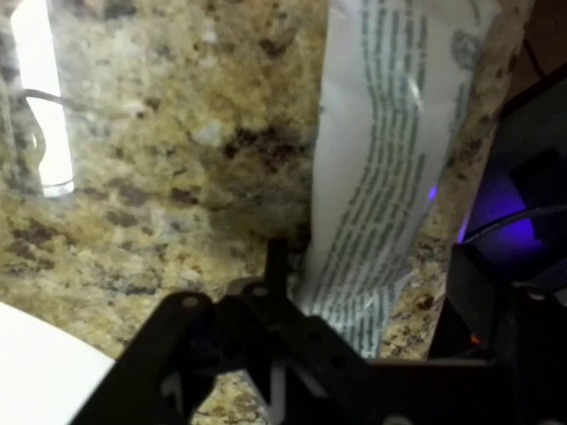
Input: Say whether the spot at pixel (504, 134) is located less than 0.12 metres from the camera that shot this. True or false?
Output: False
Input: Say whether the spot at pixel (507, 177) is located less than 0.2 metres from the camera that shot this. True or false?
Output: False
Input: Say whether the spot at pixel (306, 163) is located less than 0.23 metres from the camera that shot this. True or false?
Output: True
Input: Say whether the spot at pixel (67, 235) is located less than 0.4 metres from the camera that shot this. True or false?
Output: True
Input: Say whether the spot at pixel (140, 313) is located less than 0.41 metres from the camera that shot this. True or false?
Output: True
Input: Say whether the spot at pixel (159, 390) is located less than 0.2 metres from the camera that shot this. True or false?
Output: True
